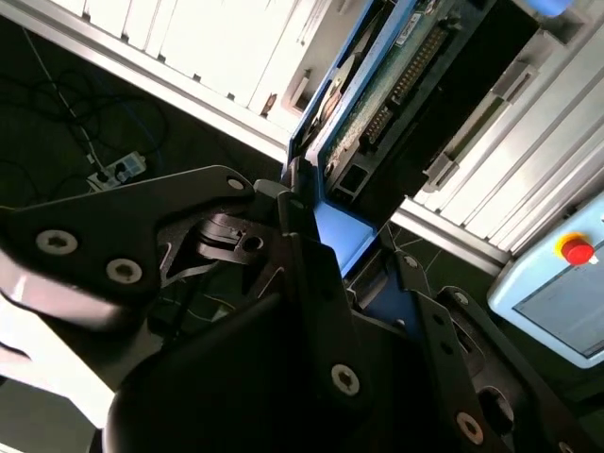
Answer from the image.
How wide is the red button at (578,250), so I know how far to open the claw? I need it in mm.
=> 30 mm
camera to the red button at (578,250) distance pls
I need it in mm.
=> 416 mm
